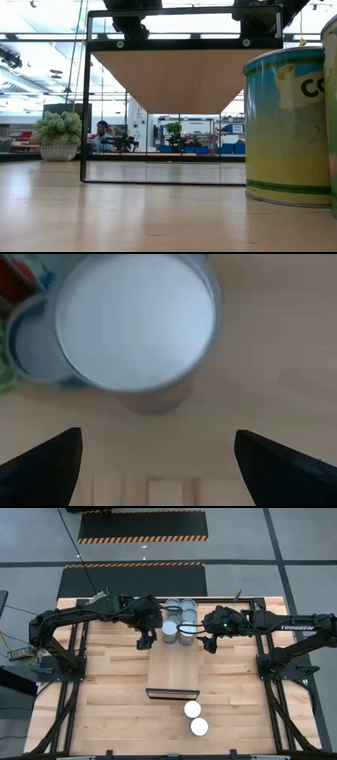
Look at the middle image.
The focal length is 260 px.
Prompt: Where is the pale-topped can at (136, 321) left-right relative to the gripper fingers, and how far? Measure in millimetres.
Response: 12 millimetres to the left

